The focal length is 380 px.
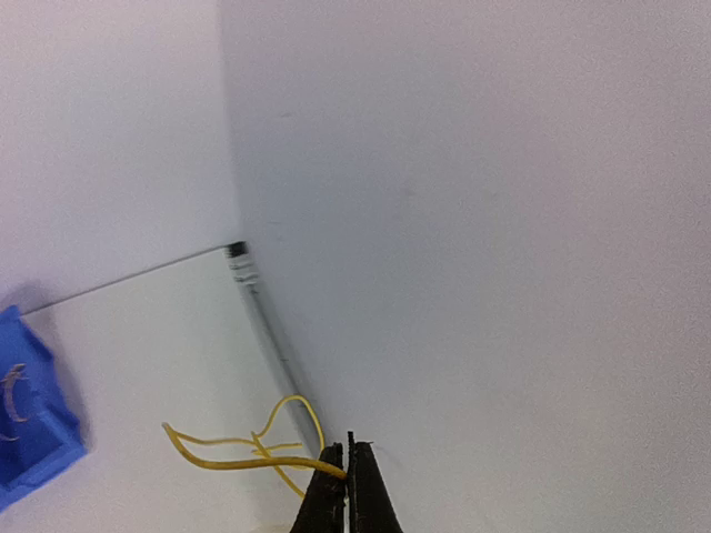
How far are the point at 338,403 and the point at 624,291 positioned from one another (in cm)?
37.0

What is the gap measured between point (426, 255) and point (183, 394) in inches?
18.08

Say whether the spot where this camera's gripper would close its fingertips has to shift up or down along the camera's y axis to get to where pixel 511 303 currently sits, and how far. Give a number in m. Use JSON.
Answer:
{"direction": "up", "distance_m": 0.039}

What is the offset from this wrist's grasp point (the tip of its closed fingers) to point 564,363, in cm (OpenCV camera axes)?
(7.2, -2.0, 1.6)

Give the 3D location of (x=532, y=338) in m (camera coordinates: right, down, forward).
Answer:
(0.064, 0.025, 0.121)

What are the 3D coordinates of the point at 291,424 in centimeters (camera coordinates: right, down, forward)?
(-7.6, 21.3, 48.4)

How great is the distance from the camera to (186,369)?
0.52 metres

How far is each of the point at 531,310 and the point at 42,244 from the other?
2.174 feet

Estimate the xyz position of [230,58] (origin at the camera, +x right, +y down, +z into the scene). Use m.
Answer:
(-0.142, -0.254, 0.402)

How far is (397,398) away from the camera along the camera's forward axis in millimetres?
252

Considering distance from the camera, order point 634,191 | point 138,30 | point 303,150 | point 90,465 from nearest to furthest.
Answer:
point 634,191 < point 303,150 < point 138,30 < point 90,465

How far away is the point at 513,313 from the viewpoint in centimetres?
12.7

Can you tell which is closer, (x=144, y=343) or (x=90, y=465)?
(x=90, y=465)

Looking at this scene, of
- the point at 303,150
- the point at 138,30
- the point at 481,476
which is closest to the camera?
the point at 481,476

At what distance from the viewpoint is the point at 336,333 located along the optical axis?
0.34 metres

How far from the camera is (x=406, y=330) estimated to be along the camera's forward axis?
20.9 centimetres

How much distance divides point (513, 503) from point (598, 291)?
0.13 m

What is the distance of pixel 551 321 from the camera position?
4.37 inches

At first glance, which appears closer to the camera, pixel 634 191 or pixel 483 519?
pixel 634 191

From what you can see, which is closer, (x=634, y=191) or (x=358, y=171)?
(x=634, y=191)

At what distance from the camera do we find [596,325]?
95 mm

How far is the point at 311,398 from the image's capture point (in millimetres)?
514

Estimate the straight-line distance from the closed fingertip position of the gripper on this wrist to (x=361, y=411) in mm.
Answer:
261

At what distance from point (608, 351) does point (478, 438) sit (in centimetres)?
10.0

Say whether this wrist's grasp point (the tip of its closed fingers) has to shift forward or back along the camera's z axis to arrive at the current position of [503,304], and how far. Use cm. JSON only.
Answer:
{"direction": "forward", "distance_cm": 3.8}

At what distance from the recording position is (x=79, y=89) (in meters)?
0.36

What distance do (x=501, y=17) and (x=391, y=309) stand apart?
16.3 cm
